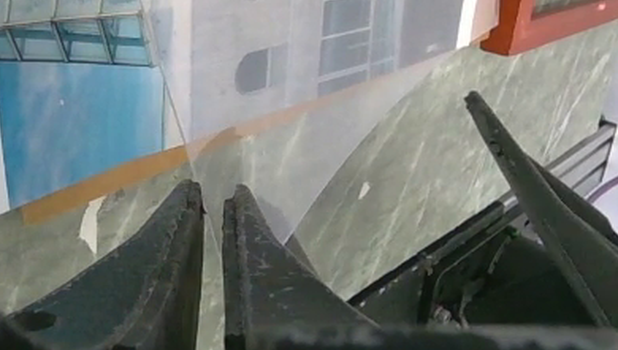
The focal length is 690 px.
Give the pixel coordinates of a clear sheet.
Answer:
[281, 163]

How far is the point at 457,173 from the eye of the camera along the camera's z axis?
0.47m

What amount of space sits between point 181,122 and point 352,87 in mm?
107

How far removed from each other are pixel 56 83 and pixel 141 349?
150 mm

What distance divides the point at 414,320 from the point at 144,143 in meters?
0.32

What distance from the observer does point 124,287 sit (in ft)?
0.29

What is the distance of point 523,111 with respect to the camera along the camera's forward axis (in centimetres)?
53.3

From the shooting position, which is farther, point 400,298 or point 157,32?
point 400,298

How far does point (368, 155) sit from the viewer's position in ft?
1.20

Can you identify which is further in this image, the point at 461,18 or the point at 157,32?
the point at 461,18

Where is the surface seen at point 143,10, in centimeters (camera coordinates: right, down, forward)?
(-5.3, -5.2, 21.0)

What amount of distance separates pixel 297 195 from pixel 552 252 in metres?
0.14

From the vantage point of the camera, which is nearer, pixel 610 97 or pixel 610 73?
pixel 610 73

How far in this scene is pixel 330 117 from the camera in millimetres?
321

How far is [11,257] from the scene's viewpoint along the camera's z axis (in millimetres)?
212

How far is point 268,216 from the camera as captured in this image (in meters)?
0.31

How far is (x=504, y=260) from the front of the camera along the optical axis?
54.3cm

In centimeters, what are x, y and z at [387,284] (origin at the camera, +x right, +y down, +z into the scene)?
(4.8, 6.8, 44.5)
